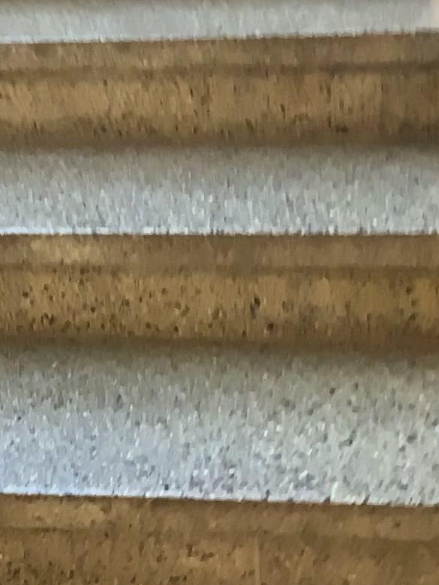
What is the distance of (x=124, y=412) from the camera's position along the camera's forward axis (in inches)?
54.7

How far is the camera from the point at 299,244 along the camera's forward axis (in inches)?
58.3

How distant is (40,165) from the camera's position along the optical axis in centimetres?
162

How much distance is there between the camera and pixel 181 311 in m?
1.53

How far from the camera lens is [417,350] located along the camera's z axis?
4.91ft

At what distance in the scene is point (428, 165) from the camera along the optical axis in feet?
5.29

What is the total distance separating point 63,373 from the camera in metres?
1.46

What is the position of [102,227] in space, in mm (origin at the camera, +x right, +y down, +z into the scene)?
(-146, -81, 1494)

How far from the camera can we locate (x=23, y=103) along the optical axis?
172cm

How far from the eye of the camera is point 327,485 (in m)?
1.25
